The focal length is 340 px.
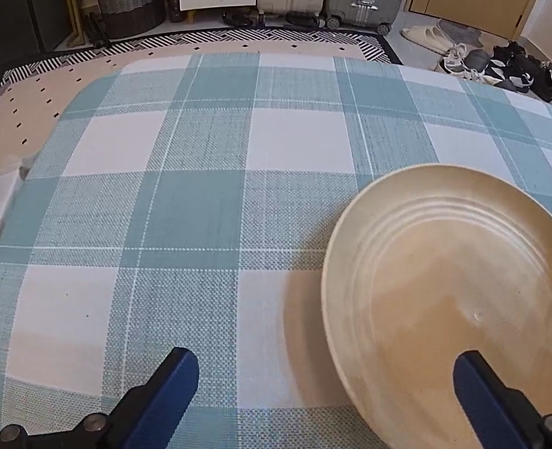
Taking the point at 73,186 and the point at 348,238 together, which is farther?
the point at 73,186

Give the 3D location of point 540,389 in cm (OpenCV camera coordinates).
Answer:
(18.8, 11.7, 16.6)

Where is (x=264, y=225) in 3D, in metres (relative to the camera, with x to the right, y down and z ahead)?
(-0.009, 0.001, 0.247)

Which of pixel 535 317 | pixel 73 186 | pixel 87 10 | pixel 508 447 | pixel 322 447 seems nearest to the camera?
pixel 508 447

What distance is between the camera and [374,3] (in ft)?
5.23

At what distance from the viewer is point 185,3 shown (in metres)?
1.60

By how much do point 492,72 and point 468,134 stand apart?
176.7cm

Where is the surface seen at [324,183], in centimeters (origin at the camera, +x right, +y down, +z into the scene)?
(3.9, -3.4, 27.4)

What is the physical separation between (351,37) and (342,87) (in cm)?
165.9

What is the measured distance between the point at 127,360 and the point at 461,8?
3.13 meters

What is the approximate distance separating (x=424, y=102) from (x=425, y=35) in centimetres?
188.4

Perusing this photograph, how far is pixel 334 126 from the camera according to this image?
0.32 m

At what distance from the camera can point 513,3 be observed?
192.3 cm

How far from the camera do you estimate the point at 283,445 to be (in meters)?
0.16

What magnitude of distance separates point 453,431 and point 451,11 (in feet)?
10.03

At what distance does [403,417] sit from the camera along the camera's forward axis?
0.17 meters

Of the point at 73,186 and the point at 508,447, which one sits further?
the point at 73,186

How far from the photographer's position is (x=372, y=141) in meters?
0.31

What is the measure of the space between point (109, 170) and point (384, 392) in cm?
28.1

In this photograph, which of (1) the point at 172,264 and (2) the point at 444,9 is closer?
(1) the point at 172,264

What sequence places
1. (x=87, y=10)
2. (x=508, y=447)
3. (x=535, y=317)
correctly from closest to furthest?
(x=508, y=447) → (x=535, y=317) → (x=87, y=10)

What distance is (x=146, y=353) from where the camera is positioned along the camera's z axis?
19.1cm

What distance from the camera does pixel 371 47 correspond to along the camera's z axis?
164.0 cm
